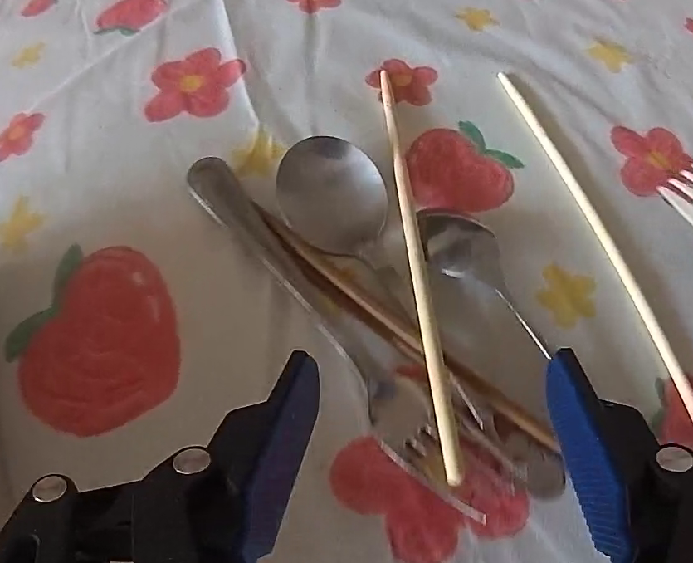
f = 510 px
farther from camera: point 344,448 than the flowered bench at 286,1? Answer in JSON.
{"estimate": false}

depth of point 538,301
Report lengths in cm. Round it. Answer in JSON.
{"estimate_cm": 19}

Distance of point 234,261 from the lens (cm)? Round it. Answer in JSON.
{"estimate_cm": 20}

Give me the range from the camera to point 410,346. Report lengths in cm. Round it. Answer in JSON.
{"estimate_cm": 18}

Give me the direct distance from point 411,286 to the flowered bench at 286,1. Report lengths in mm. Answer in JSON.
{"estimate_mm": 202}

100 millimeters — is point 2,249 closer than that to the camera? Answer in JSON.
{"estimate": false}

